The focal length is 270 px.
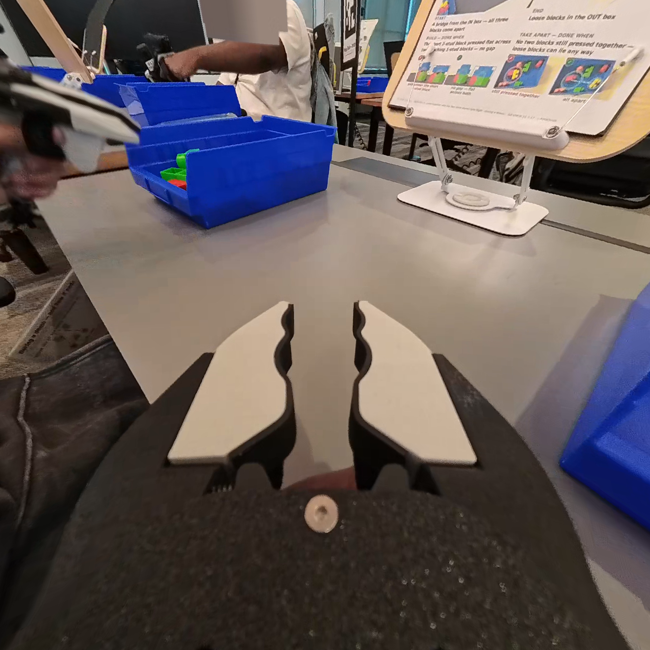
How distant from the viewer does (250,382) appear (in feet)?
0.27

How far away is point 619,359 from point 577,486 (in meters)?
0.10

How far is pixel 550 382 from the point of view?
0.719ft

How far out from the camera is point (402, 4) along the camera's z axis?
4.95 meters

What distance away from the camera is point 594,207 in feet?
1.64

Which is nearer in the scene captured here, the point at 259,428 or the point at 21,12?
the point at 259,428

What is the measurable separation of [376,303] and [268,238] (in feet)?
0.65

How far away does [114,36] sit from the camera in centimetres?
265.8

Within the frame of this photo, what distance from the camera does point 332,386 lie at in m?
0.21

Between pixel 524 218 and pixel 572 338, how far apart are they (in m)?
0.29

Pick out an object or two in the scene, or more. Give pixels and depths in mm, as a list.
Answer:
- white stand [471,208]: 468 mm
- person [264,81]: 1173 mm

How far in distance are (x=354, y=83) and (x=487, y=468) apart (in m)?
1.52

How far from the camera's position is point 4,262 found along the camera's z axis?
1658mm

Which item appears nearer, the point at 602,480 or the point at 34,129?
the point at 602,480

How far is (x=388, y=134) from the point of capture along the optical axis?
272.9cm

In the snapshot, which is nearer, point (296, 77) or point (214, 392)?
point (214, 392)

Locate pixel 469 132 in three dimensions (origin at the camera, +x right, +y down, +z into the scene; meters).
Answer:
(0.193, -0.257, 0.365)

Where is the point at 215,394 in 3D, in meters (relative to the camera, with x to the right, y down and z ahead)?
(-0.031, 0.020, 0.077)
